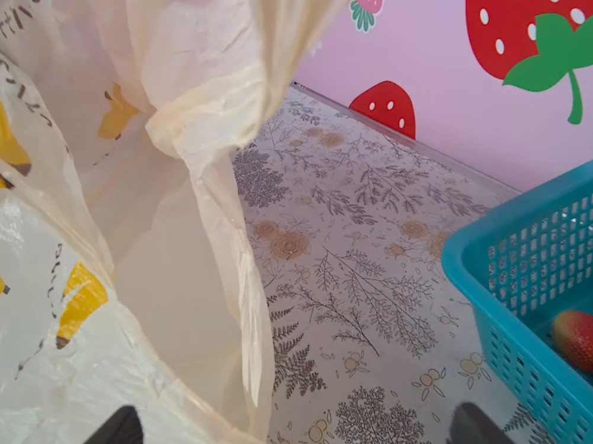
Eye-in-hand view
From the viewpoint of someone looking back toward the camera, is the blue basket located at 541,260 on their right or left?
Left.

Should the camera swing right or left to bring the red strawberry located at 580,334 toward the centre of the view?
Right.

